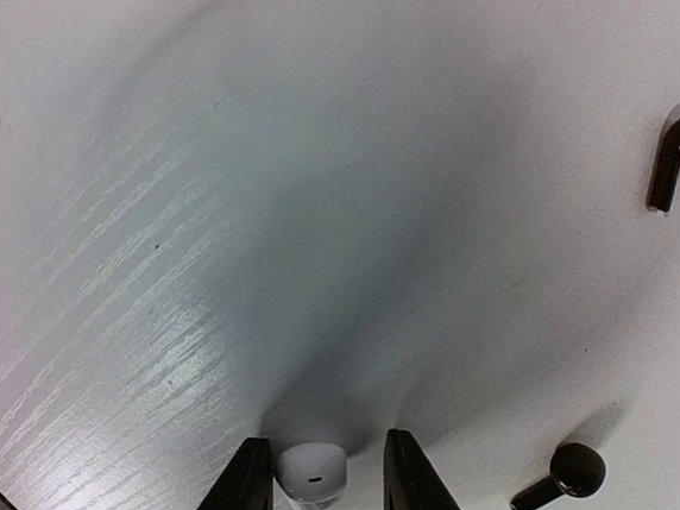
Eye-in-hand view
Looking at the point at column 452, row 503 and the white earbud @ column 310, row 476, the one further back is the white earbud @ column 310, row 476.
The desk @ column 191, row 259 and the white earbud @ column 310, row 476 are 5.8 centimeters apart.
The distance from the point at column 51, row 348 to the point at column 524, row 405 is 12.5 centimeters.
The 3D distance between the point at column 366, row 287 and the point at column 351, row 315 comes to 0.7 centimeters.
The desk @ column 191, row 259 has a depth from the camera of 8.4 centimeters.
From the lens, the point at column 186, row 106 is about 7.7 centimeters away.
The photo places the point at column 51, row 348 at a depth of 8.6 centimeters.
